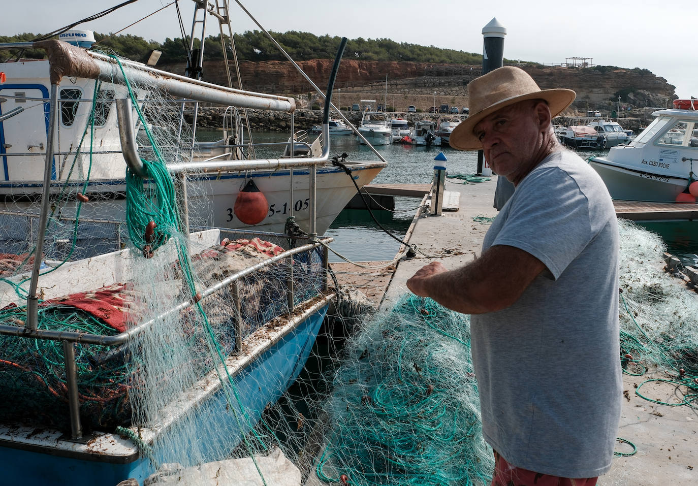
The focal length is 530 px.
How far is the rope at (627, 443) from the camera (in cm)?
323.6
